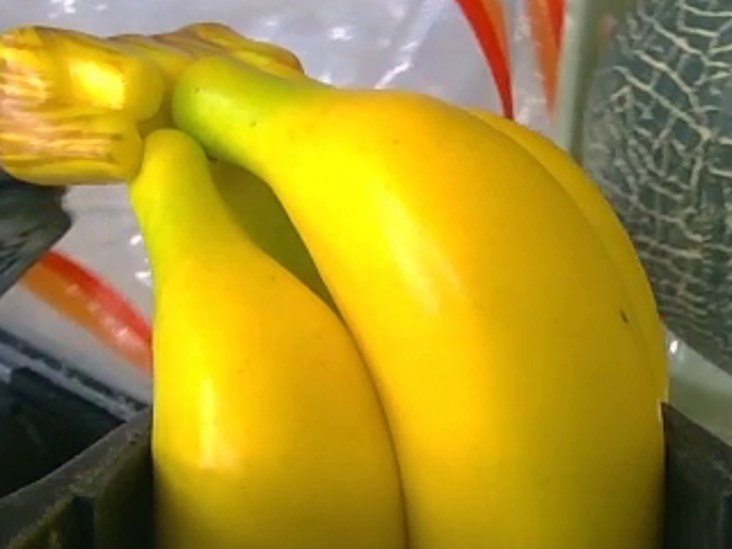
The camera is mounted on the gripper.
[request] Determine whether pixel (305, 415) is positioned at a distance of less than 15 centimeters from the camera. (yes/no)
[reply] Yes.
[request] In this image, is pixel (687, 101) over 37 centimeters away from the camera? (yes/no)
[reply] No.
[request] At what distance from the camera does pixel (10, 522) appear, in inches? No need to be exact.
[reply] 4
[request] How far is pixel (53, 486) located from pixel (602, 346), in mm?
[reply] 69
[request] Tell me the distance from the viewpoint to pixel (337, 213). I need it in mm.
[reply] 117
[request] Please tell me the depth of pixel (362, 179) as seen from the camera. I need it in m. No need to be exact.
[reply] 0.12
